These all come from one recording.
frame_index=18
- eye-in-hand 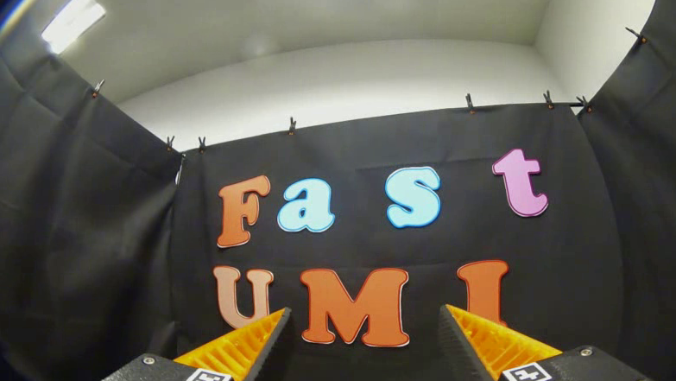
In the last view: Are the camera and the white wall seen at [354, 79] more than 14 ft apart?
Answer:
No
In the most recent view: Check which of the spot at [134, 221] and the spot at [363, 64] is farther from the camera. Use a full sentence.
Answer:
Of the spot at [134, 221] and the spot at [363, 64], the more distant from the viewpoint is the spot at [363, 64].
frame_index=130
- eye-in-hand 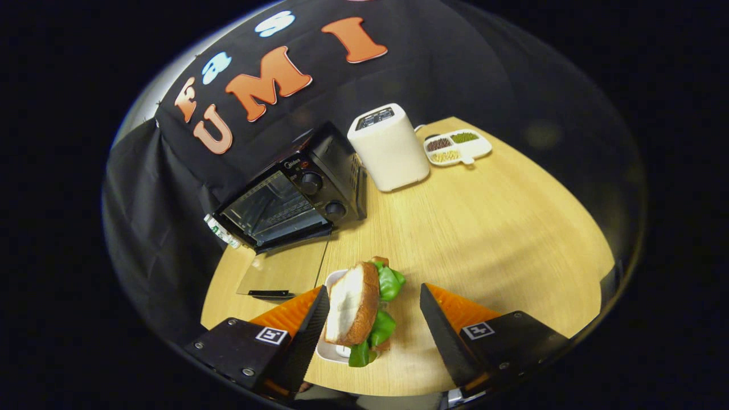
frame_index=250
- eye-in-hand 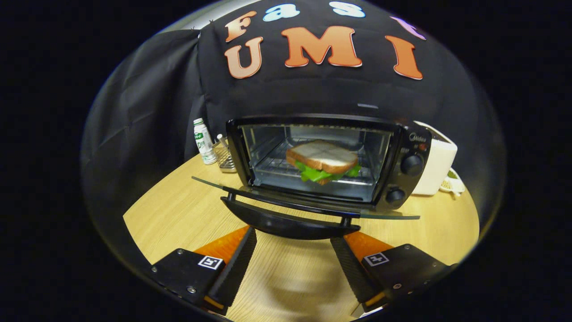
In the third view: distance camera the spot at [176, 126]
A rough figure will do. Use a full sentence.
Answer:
Seen from the camera, the spot at [176, 126] lies at a depth of 2 ft.
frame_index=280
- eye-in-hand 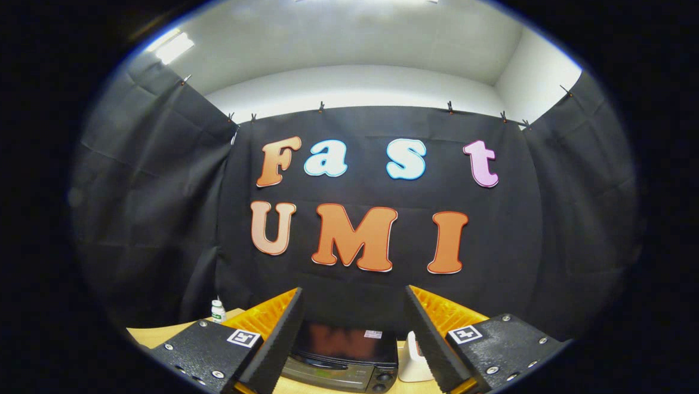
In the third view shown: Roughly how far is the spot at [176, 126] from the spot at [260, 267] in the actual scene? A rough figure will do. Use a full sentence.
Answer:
A string stretched from the spot at [176, 126] to the spot at [260, 267] would measure 3 ft.
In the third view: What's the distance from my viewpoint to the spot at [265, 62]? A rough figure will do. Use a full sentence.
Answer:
The distance between the camera and the spot at [265, 62] comes out to 2 ft.
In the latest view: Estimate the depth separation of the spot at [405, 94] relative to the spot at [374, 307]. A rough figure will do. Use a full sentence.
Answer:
From the camera, the spot at [405, 94] is more distant than the spot at [374, 307] by 4 ft.
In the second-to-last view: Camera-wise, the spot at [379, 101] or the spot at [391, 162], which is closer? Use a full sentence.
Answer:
Of the spot at [379, 101] and the spot at [391, 162], the one in front from the camera's view is the spot at [391, 162].
